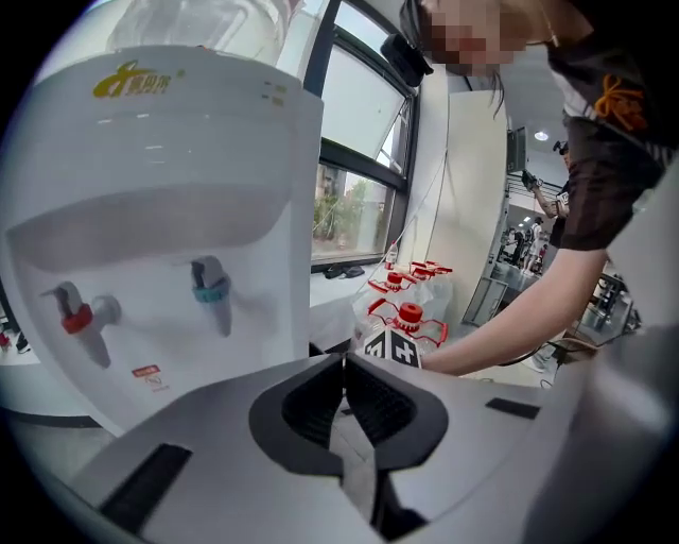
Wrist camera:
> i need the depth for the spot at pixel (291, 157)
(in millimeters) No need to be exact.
103
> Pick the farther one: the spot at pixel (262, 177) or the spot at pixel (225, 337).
spot at pixel (225, 337)
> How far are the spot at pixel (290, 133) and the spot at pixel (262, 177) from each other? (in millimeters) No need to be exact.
41
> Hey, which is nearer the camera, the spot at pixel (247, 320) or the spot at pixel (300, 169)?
spot at pixel (300, 169)
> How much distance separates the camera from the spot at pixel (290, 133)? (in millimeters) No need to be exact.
93
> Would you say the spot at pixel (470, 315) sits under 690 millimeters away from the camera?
No
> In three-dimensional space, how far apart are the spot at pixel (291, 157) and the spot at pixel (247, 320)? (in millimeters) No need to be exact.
143
